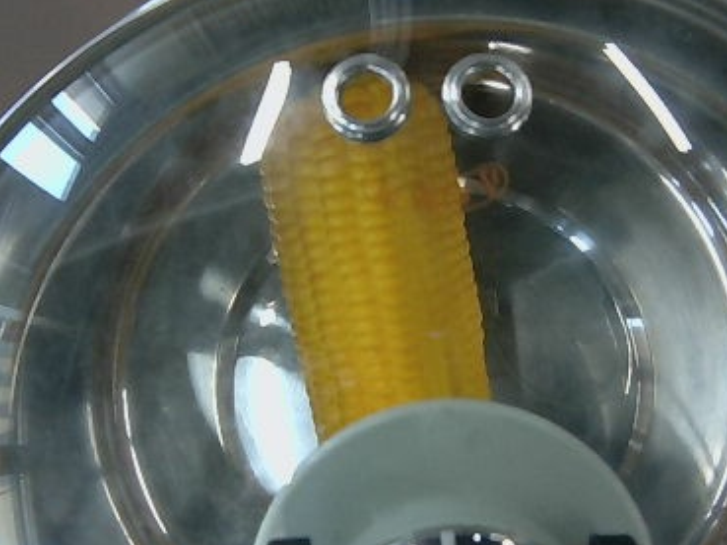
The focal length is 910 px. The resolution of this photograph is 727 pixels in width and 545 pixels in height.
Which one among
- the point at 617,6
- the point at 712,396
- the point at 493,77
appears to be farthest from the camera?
the point at 712,396

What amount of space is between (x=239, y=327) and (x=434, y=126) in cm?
9.5

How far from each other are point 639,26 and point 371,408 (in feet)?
0.364

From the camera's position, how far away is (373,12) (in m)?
0.197

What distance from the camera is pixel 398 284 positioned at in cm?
22.6

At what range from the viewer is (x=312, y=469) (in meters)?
0.160

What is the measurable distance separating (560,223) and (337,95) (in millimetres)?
97

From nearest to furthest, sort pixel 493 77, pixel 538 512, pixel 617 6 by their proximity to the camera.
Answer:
pixel 538 512 → pixel 617 6 → pixel 493 77

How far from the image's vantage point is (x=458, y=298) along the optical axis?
23.5 cm

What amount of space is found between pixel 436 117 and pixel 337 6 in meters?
0.043

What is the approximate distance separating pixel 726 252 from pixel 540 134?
6.1cm

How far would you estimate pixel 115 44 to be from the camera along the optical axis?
0.619ft

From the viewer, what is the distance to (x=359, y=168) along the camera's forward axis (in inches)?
8.74

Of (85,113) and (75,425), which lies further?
(75,425)

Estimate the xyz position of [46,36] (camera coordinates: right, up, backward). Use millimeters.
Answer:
(-109, 81, -313)

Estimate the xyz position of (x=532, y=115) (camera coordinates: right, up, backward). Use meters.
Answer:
(0.045, 0.042, -0.237)

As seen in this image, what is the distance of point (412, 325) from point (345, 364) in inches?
0.79

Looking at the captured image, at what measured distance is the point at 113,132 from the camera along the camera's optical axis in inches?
7.76

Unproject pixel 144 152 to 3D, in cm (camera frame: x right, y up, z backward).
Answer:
(-4.9, 2.7, -20.3)

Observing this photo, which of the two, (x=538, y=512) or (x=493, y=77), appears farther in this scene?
(x=493, y=77)

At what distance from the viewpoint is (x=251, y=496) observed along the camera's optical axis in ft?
0.947

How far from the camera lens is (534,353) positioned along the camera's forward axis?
0.284 m

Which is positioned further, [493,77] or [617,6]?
[493,77]
